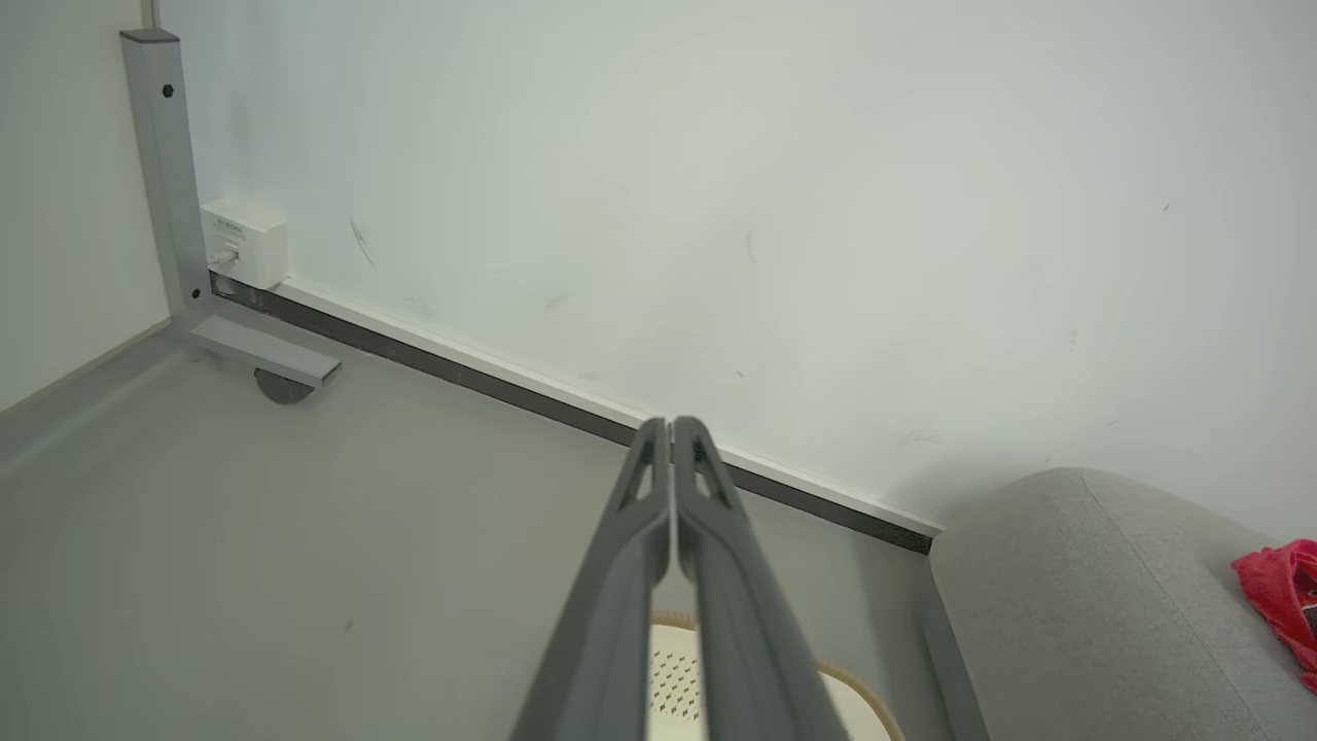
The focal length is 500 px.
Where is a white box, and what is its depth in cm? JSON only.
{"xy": [244, 224], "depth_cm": 61.3}
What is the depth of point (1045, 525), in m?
0.552
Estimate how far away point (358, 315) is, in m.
0.708
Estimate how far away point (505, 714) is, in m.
0.468
